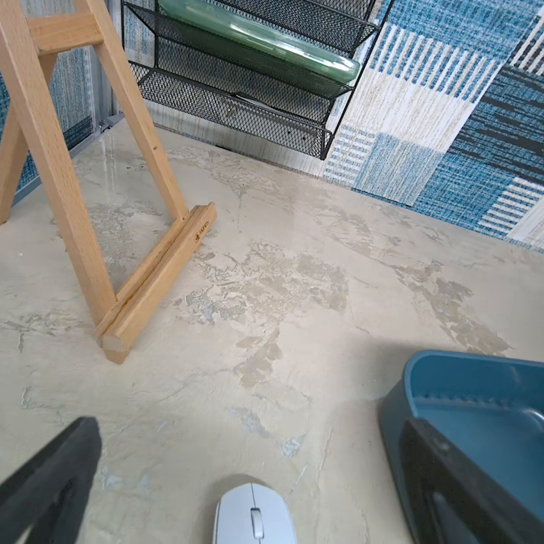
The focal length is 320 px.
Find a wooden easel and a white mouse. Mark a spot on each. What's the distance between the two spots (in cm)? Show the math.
Wooden easel: pixel (28, 43), depth ≈ 18.5 cm
White mouse: pixel (254, 519), depth ≈ 20.6 cm
Difference in the image plane ≈ 30.8 cm
Depth difference = 20.6 - 18.5 = 2.1 cm
Straight-line distance = sqrt(difference in the image plane^2 + depth difference^2) = sqrt(30.8^2 + 2.1^2) = 30.9 cm
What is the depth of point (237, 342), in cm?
31.9
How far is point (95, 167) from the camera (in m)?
0.459
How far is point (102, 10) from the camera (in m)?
0.235
